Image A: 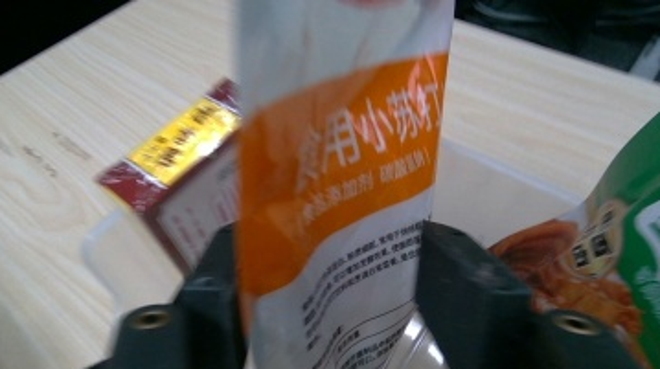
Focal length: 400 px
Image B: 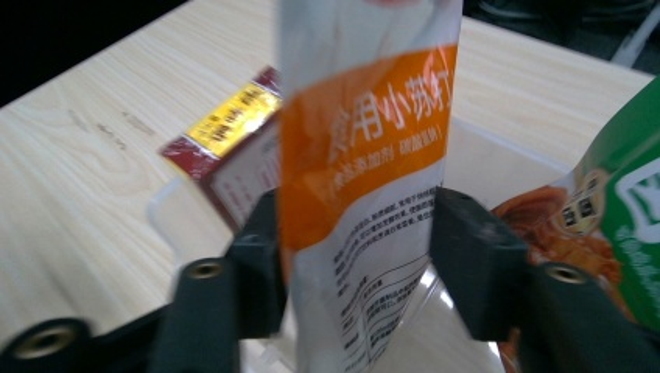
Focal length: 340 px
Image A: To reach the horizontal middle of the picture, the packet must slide left.
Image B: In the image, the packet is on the right.
